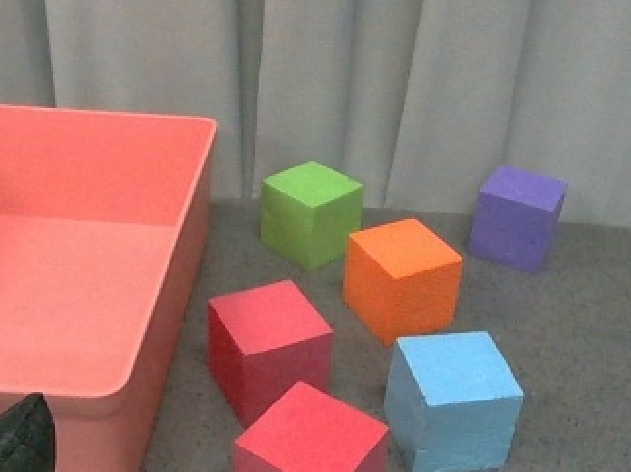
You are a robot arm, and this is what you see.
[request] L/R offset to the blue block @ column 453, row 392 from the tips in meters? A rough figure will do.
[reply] 0.08 m to the right
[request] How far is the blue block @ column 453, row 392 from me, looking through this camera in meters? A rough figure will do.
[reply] Around 0.44 m
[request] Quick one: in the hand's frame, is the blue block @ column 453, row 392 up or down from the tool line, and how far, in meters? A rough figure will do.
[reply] 0.20 m down
